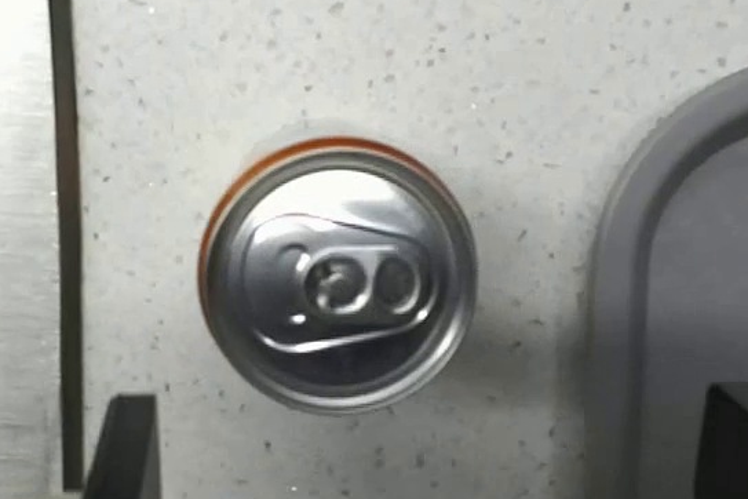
Width across the silver can at (338, 248), please. Answer in cm. Number only.

5.6

